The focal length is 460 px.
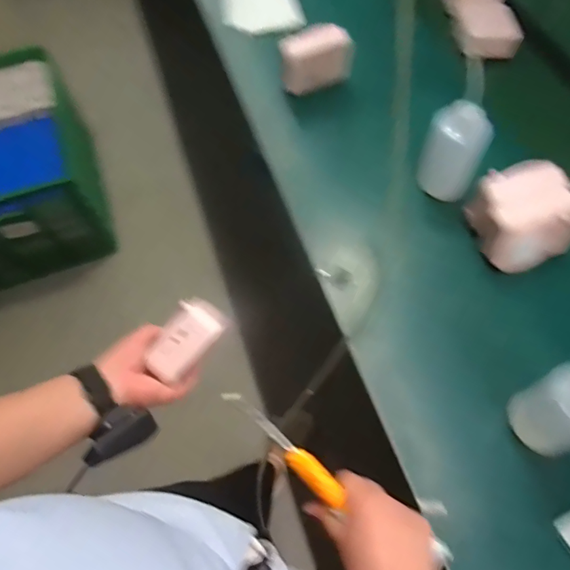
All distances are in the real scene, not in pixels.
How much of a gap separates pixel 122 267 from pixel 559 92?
1336 millimetres

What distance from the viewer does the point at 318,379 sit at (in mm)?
699

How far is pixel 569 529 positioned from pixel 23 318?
1.543 meters

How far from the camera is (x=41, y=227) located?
140.1 centimetres

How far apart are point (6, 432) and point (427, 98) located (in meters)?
1.001

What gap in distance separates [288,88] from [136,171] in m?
0.825

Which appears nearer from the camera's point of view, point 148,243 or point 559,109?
point 559,109

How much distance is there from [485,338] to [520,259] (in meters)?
0.129

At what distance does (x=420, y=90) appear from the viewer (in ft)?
3.387

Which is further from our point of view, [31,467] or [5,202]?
[5,202]

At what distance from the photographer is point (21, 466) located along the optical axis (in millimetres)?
421

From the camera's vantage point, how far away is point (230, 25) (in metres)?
1.041

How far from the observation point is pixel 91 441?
17.38 inches

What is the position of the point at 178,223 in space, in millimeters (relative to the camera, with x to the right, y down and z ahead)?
(-376, -219, 1627)

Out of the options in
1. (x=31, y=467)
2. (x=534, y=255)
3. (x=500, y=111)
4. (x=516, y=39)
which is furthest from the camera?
(x=500, y=111)

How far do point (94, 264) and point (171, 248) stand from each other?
26.6 cm

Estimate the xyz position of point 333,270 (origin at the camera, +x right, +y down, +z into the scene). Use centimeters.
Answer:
(7.8, -2.4, 74.7)

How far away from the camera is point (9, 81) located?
151.4cm

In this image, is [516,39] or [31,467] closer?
[31,467]

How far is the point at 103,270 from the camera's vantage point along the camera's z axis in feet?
5.178

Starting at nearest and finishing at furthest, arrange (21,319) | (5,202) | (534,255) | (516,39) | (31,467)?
(31,467) < (534,255) < (516,39) < (5,202) < (21,319)

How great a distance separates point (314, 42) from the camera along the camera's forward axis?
33.57 inches

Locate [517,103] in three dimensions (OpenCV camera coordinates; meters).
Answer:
(0.507, -0.395, 1.005)
